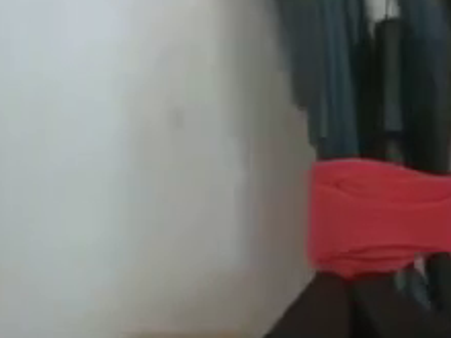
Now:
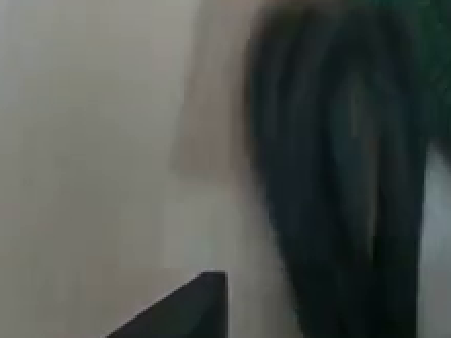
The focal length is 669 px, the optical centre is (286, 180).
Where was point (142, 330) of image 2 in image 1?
on the gripper
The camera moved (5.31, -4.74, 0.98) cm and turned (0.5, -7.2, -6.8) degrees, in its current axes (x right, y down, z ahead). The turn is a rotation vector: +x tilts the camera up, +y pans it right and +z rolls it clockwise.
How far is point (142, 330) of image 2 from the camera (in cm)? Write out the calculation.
Match in image 1: it moves with the camera, so can't triangulate
Estimated depth ≈ 8.1 cm
